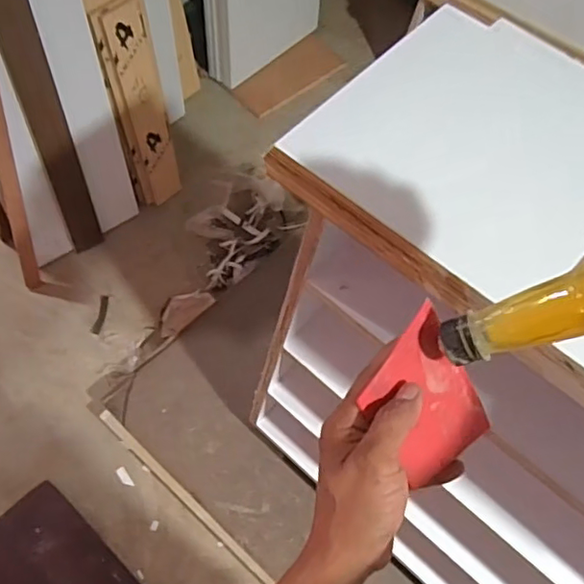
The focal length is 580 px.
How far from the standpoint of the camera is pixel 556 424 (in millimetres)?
684

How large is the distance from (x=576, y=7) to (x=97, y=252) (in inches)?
59.46

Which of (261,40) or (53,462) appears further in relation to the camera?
(261,40)

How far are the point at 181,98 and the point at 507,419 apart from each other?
65.54 inches

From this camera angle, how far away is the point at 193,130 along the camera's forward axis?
1.995 meters

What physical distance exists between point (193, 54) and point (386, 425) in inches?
77.11

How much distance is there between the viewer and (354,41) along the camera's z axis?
2.353 metres

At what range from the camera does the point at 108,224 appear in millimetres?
1698

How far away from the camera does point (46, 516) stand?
126.4cm

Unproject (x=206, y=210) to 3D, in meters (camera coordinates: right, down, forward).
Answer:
(-0.272, -0.248, 1.816)

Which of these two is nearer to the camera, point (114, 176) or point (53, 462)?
point (53, 462)

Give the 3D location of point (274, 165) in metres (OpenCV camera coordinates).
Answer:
(-0.019, -0.119, 0.571)

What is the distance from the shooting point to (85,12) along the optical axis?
4.474ft

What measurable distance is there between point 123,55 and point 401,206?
1211 millimetres

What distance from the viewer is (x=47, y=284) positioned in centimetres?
159.7

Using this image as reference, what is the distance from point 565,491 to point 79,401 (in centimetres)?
113.4

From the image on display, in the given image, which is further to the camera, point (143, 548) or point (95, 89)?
point (95, 89)

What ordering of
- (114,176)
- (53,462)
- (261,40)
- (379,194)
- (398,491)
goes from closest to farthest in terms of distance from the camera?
1. (398,491)
2. (379,194)
3. (53,462)
4. (114,176)
5. (261,40)

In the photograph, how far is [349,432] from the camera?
35.5cm

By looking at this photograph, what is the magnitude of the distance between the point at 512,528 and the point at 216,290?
101.6 cm

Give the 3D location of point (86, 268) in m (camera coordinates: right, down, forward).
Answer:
(-0.595, -0.068, 1.640)

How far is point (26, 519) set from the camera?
4.093 ft

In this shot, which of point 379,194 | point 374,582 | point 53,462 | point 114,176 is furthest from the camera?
point 114,176
